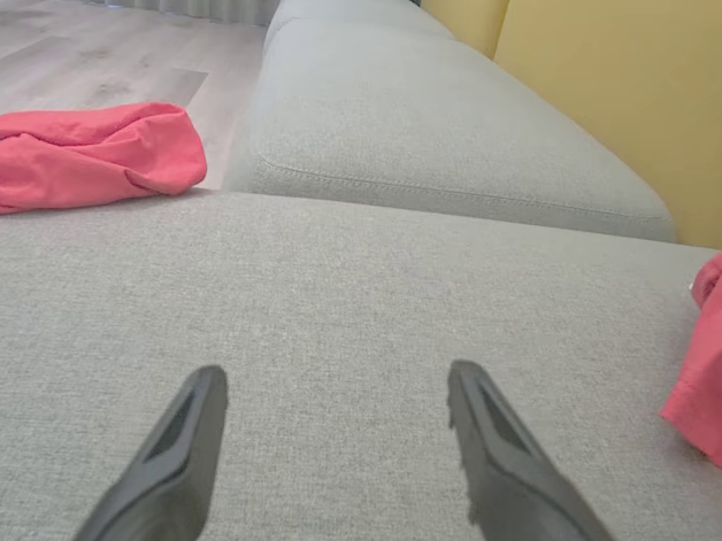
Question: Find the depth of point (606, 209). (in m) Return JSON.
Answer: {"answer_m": 0.684}

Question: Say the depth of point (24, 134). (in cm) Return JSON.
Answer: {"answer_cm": 38.8}

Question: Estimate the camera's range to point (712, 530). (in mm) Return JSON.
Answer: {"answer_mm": 223}

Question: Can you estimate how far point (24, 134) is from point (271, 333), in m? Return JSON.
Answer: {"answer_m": 0.249}

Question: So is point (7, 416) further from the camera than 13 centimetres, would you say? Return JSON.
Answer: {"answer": true}

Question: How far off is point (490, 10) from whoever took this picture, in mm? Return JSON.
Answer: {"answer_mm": 1661}

